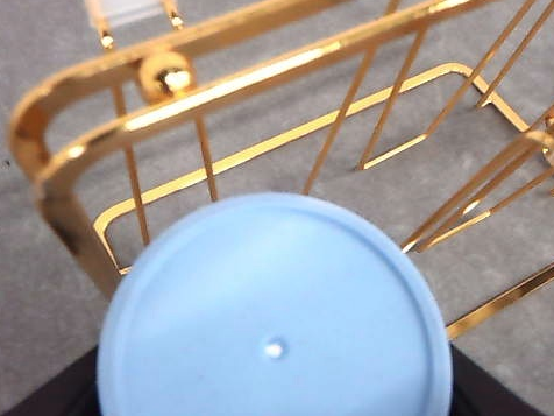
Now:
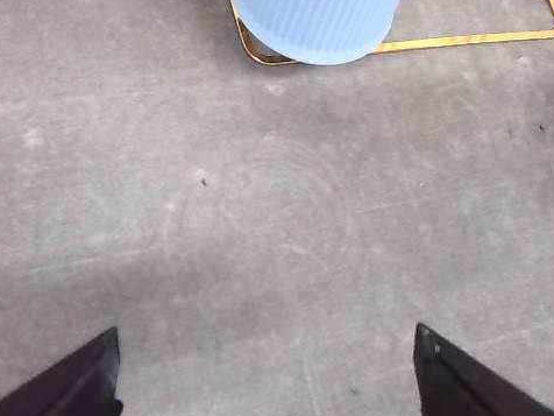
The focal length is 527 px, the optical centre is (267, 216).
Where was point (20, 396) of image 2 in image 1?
on the gripper
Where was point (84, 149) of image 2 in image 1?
out of view
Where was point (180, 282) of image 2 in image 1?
out of view
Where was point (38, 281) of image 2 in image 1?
out of view
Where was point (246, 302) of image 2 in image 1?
out of view
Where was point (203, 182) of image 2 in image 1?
out of view
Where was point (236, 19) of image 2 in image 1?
hidden
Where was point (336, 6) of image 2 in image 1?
out of view
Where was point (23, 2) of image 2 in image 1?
out of view
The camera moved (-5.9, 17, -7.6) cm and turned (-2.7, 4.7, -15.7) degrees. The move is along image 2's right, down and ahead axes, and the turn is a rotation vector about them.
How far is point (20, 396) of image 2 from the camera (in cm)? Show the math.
Match in image 1: it moves with the camera, so can't triangulate
Estimated depth ≈ 9.3 cm
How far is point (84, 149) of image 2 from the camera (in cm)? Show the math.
Match in image 1: out of view, so can't triangulate
Estimated depth ≈ 25.4 cm
